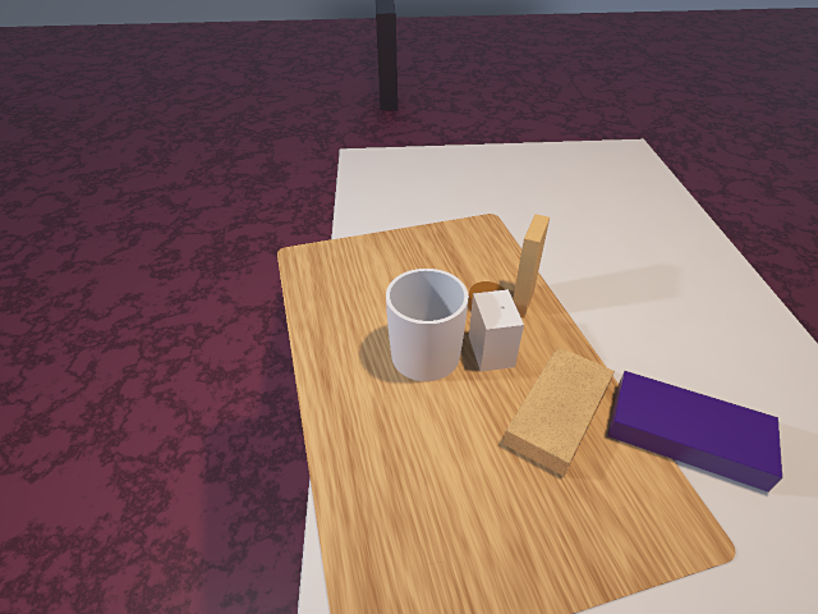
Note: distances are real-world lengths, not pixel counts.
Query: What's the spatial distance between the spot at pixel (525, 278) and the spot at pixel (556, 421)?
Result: 19 cm
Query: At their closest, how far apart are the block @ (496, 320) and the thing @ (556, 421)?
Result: 4 cm
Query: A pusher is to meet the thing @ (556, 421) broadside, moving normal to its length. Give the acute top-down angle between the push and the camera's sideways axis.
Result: 34°
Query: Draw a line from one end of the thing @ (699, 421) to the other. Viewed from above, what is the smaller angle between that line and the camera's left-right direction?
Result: 24°
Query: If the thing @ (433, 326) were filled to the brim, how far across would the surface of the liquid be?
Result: 8 cm
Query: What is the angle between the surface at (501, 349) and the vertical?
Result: 0°
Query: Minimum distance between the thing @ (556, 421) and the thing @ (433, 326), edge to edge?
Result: 9 cm
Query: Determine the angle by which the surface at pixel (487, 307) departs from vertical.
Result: 89°
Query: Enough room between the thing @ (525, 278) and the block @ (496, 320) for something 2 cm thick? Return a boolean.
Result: True
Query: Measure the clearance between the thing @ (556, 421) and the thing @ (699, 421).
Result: 1 cm
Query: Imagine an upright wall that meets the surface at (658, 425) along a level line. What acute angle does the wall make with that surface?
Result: 90°
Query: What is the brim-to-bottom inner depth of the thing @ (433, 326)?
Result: 10 cm
